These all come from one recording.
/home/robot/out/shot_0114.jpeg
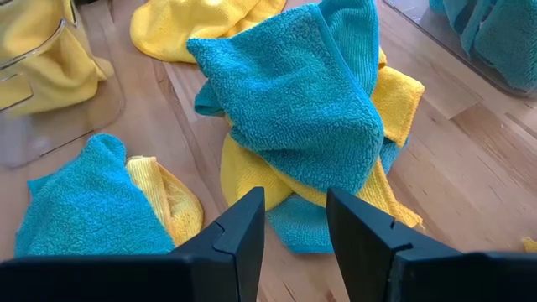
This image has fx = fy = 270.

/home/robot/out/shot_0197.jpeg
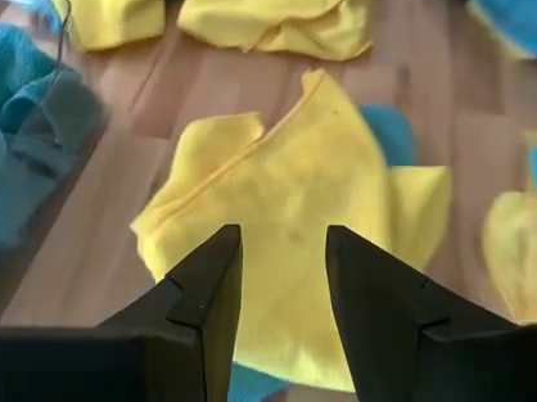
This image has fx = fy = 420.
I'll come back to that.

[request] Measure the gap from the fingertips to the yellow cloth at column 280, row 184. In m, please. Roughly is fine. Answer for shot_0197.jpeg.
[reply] 0.15 meters
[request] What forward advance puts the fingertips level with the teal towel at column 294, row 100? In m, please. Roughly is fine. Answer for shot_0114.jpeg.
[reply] 0.09 meters
